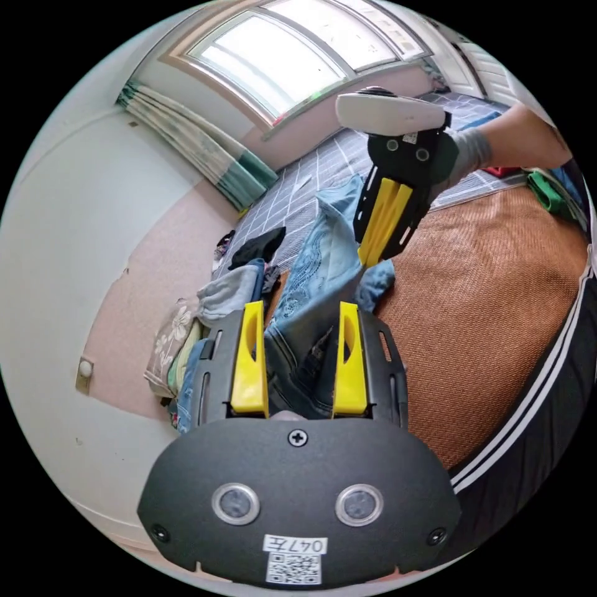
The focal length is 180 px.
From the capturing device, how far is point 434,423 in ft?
0.885

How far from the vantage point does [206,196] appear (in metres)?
2.194

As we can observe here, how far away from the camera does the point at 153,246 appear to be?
1.482 meters

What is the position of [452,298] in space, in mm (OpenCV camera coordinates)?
(407, -15, 370)

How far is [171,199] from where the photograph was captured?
1717 millimetres

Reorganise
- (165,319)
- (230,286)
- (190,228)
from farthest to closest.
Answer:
(190,228), (165,319), (230,286)

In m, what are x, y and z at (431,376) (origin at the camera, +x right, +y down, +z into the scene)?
(0.310, 0.172, 0.328)

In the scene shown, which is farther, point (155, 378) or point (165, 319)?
point (165, 319)

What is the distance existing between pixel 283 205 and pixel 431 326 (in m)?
1.567

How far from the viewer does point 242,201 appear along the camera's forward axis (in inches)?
98.28

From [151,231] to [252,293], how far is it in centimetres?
182.1

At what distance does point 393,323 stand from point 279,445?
1.596 feet

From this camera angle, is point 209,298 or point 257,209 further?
point 257,209

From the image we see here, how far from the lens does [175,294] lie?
1605 mm

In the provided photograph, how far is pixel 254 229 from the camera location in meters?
1.701

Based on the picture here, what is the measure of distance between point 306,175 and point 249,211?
118.3 cm

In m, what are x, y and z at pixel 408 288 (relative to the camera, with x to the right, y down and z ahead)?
(0.318, -0.048, 0.467)

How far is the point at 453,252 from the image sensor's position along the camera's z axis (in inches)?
16.26

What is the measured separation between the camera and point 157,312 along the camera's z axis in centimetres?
140.3

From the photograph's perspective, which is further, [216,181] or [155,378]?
[216,181]

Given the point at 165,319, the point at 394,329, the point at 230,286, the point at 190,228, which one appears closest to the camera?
the point at 394,329

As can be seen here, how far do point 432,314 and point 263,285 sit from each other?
747mm

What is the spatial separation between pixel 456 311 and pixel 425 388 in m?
0.212
